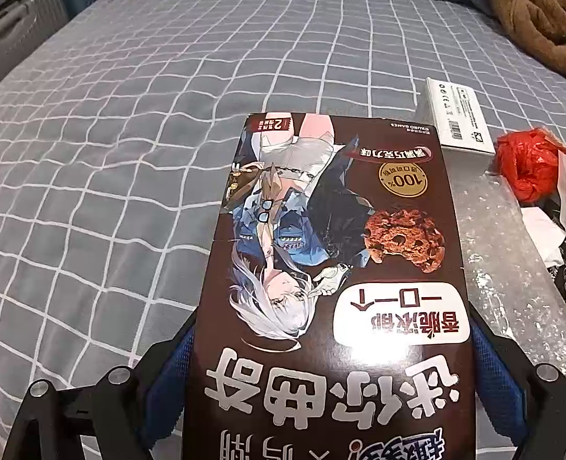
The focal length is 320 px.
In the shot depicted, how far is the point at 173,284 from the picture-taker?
0.616 ft

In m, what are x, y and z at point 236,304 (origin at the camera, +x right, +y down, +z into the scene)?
(-0.015, 0.022, 0.096)

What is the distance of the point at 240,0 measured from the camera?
1.686 ft

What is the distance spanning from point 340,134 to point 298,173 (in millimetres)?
27

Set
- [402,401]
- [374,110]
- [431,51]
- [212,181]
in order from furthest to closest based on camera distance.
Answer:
[431,51]
[374,110]
[212,181]
[402,401]

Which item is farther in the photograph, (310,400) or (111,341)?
(111,341)

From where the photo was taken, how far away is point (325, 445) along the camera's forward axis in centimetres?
7.1

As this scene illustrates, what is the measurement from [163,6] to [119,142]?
479 millimetres

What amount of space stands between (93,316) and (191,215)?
3.88 inches

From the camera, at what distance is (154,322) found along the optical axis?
0.175 metres

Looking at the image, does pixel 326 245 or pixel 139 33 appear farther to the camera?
pixel 139 33

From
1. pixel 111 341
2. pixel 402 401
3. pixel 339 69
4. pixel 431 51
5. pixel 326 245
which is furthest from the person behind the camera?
pixel 431 51

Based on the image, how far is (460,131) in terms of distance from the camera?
0.170 metres

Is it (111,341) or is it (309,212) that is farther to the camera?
(111,341)

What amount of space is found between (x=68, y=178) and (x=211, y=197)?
0.155 meters

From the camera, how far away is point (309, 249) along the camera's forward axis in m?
0.102

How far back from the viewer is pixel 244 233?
10.8cm

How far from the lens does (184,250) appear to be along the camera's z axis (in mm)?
201

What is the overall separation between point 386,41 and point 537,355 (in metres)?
0.434

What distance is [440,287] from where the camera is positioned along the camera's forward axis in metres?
0.091

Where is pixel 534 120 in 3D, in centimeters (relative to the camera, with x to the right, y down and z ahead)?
(29.8, -13.5, 28.4)

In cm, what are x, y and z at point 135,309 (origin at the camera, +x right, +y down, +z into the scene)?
(-9.2, 4.8, 18.0)

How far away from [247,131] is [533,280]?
16.6 centimetres
